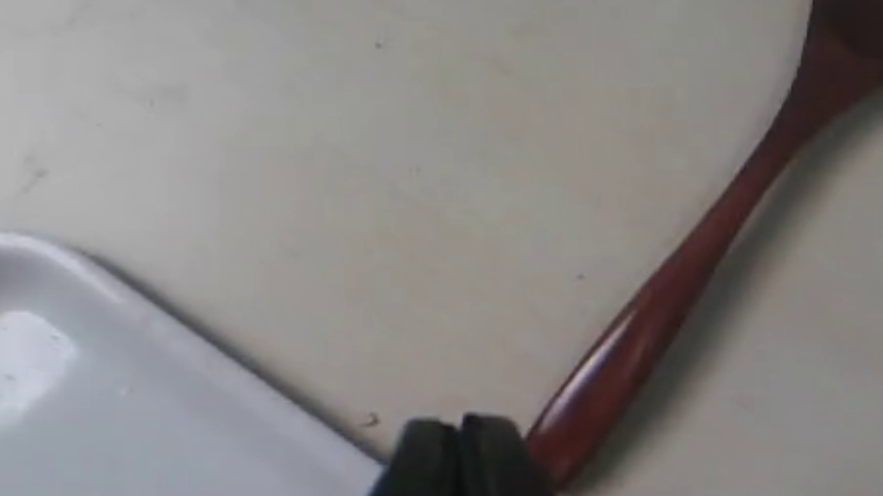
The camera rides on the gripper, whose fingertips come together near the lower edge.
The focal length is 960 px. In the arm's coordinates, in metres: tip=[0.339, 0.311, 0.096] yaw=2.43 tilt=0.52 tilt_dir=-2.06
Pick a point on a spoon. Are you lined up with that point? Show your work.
Spoon: at (760, 172)
Where the gripper would land: (512, 434)
Offset right in the image ≈ 0.059 m
Offset up in the image ≈ 0.063 m
Image right, in the arm's axes = (cos(yaw), sin(yaw)) = (cos(2.43), sin(2.43)) = (-0.757, 0.653)
Image up, in the arm's axes = (-sin(yaw), cos(yaw)) = (-0.653, -0.757)
Move = offset right × image right + offset up × image up = 0.059 × (-0.757, 0.653) + 0.063 × (-0.653, -0.757) = (-0.086, -0.009) m
New position = tip + move = (0.339, 0.311) + (-0.086, -0.009) = (0.253, 0.302) m
Distance to move = √((-0.086)² + (-0.009)²) = 0.086 m
Lined up (within 0.02 m)? 0.086 ≥ 0.02, so no
